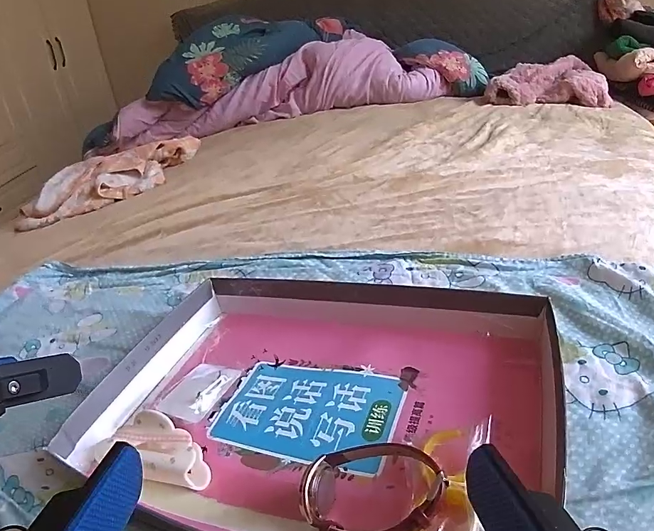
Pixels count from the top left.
As for point (623, 97) and point (415, 26), the farther away is point (415, 26).
The camera sees point (541, 102) at a depth of 120 centimetres.
Between point (375, 382) and point (513, 465), the object deeper in the scene is point (375, 382).
